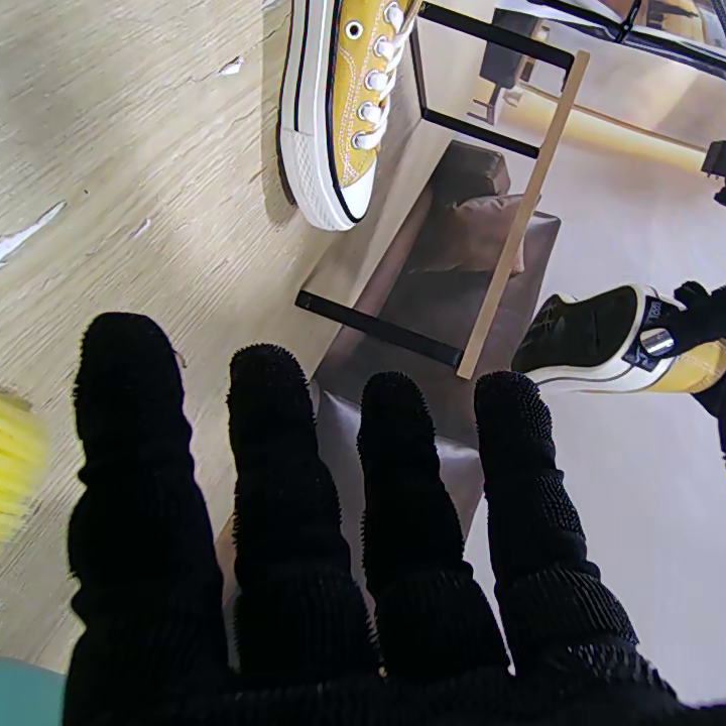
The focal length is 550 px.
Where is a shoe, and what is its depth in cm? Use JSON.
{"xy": [349, 33], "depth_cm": 30.0}
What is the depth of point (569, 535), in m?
0.104
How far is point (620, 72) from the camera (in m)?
1.031
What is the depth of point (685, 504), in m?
0.577
